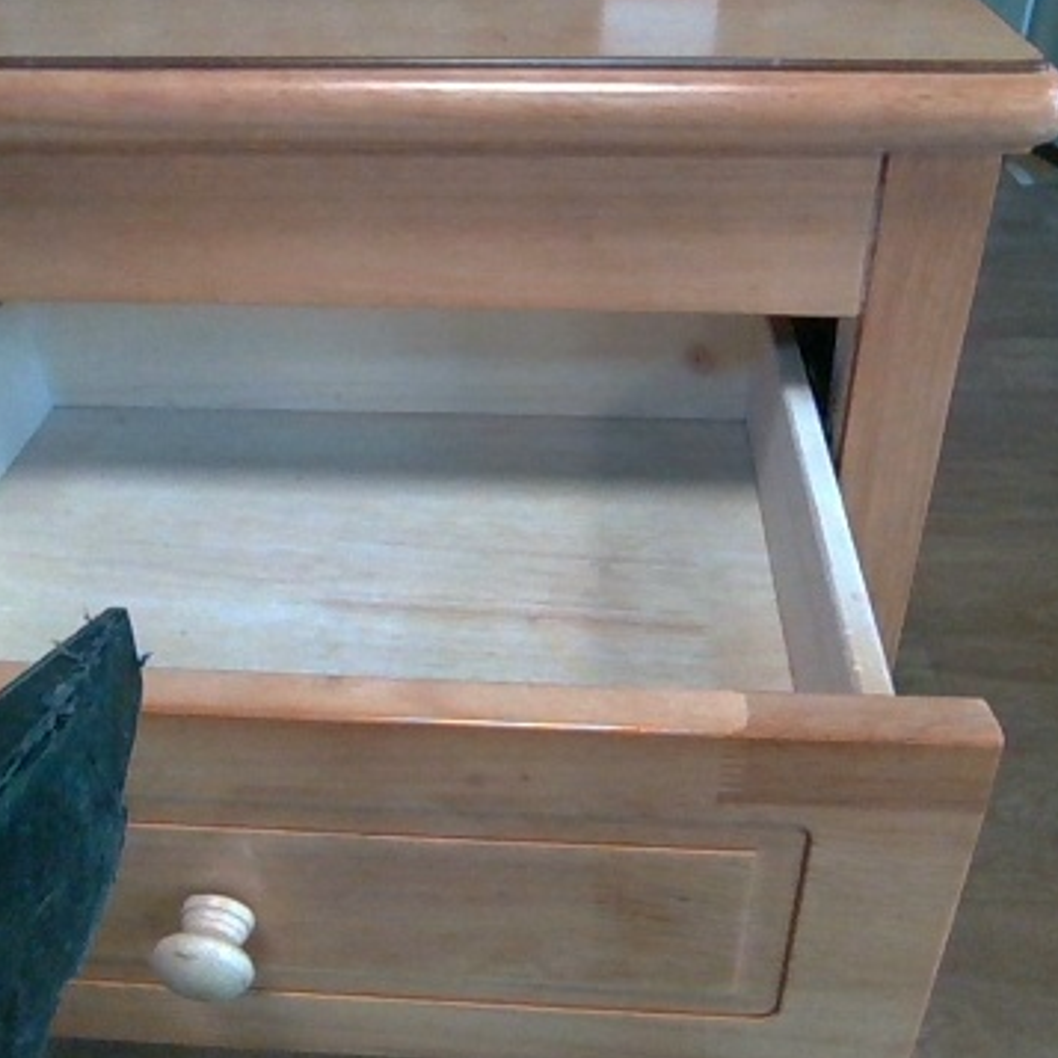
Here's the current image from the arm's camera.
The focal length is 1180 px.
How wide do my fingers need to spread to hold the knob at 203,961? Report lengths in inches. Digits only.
0.9

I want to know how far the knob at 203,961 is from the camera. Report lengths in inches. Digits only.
11.0

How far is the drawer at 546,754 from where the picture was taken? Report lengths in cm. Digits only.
25.5

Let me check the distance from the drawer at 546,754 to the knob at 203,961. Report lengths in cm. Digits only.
10.2

